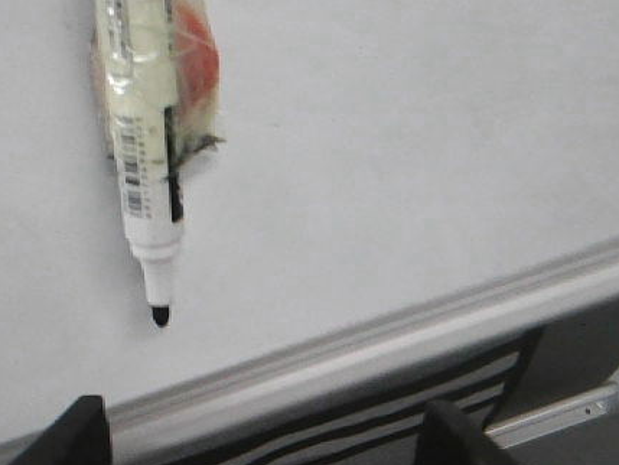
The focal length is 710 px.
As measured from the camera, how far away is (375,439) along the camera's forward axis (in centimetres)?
41.4

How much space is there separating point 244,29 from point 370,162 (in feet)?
0.17

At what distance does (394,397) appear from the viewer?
36.9 cm

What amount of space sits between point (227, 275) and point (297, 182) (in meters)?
0.03

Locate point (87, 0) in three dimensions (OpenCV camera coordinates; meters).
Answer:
(-0.052, -0.054, 0.166)

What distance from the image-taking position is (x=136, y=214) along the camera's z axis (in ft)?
0.55

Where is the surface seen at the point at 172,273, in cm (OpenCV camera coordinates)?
(-3.5, 1.0, 17.7)

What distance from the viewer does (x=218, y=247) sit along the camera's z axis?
19.7cm

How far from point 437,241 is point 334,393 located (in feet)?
0.19

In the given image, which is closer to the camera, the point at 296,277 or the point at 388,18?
the point at 388,18

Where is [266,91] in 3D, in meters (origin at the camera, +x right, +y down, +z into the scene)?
(-0.011, -0.036, 0.185)

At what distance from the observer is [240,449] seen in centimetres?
35.1

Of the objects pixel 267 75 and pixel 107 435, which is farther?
pixel 267 75

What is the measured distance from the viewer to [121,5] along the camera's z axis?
15.1 centimetres

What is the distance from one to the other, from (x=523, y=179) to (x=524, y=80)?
3.0 centimetres

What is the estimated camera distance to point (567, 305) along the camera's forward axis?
23.3cm

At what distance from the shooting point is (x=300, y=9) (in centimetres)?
18.0

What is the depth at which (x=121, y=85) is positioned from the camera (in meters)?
0.15

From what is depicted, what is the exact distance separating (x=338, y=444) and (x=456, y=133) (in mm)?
244

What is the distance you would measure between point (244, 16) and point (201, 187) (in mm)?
45

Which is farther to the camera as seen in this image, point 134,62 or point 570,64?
point 570,64

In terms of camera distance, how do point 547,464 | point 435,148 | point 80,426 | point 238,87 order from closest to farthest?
1. point 80,426
2. point 238,87
3. point 435,148
4. point 547,464

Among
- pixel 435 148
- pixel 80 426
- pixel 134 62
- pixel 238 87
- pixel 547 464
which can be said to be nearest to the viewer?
pixel 80 426
